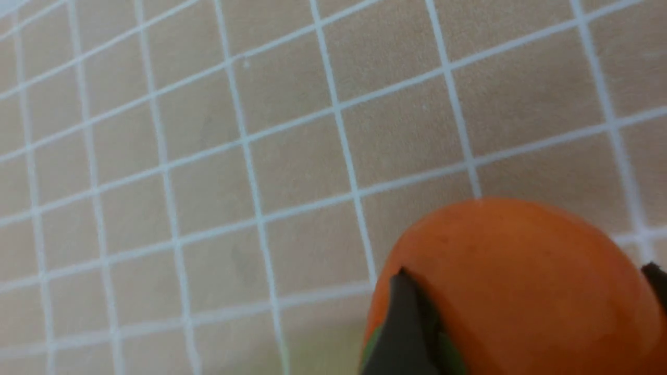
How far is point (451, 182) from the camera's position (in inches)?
7.68

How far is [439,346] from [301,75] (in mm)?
161

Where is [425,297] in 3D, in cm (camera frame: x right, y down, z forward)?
(1.7, 2.1, 10.0)

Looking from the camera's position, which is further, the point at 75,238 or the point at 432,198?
the point at 75,238

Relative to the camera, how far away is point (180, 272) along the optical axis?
240mm

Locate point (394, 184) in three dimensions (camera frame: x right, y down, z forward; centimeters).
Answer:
(2.2, -0.5, 20.2)

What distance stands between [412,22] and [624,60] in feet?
0.274

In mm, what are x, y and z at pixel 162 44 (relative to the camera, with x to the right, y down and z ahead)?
(-94, -79, 247)

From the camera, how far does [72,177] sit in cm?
27.3

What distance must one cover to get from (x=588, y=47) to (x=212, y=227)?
182mm

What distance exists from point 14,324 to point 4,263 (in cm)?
3.8

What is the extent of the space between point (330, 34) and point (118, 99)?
4.86 inches

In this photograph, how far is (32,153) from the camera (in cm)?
28.4

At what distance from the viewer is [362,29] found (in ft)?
0.702

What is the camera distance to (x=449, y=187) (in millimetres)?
195

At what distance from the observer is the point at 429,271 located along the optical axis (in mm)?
103

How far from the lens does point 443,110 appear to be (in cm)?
19.8

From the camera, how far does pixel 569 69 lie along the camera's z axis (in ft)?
0.600

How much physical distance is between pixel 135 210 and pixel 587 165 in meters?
0.219
